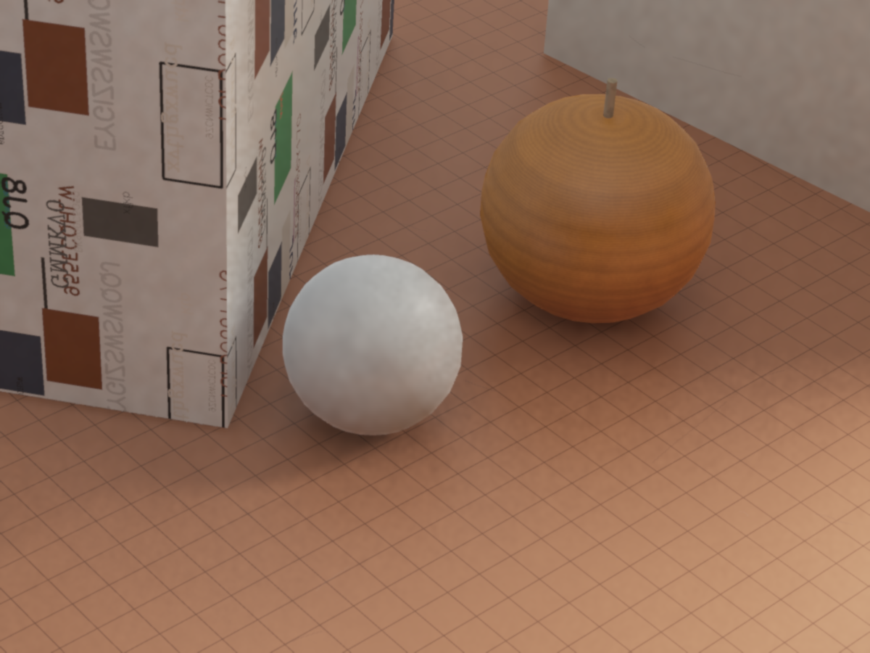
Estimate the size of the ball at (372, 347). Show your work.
Physical span ≈ 4.2 cm
Endpoints: (372, 255), (372, 434)
Apparent span = 434 − 255 = 179 px
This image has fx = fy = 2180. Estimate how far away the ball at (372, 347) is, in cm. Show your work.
Distance = focal length × physical span ÷ apparent span = 2180 × 4.2 ÷ 179 = 51.2 cm
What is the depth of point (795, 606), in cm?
48.5
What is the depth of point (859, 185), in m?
0.614
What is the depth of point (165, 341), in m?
0.511
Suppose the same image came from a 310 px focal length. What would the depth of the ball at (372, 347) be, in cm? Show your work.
Distance = focal length × physical span ÷ apparent span = 310 × 4.2 ÷ 179 = 7.3 cm
